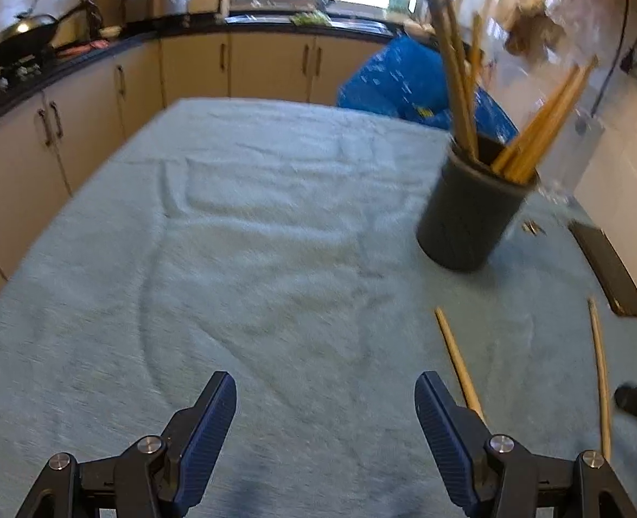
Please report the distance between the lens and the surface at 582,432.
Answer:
16.4 centimeters
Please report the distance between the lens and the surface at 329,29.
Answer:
113.0 centimeters
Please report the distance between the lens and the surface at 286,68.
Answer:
126.3 centimeters
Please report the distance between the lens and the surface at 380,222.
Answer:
30.0 centimeters
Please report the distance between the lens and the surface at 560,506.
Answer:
5.1 centimeters
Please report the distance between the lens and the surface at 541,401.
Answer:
18.4 centimeters
